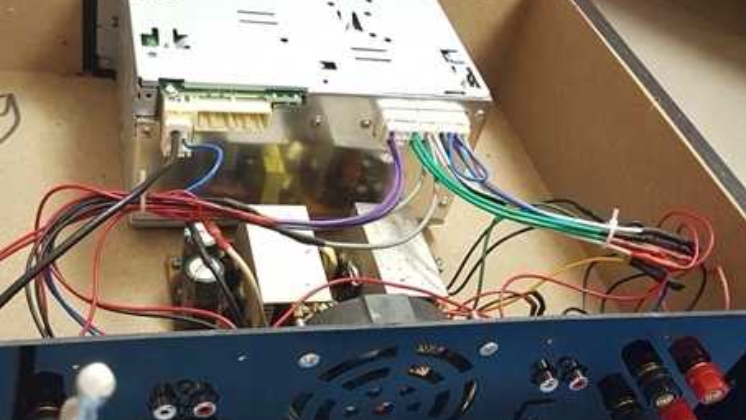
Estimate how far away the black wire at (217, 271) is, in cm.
33.6
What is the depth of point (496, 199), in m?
0.390
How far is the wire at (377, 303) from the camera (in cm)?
31.6
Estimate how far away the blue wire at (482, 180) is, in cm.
40.9
